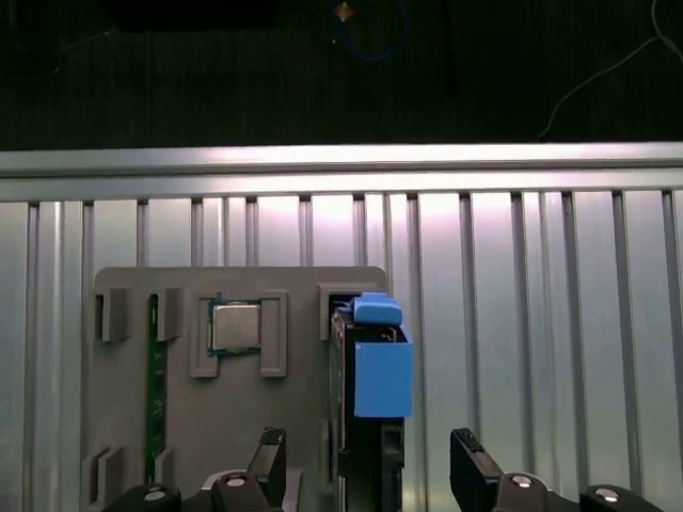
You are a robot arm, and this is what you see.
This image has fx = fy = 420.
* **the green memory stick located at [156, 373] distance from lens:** 0.28 metres
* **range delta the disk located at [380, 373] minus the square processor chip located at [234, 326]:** -0.14 metres
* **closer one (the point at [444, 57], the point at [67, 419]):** the point at [67, 419]
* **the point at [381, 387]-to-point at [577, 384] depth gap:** 0.16 metres
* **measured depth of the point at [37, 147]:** 1.10 metres
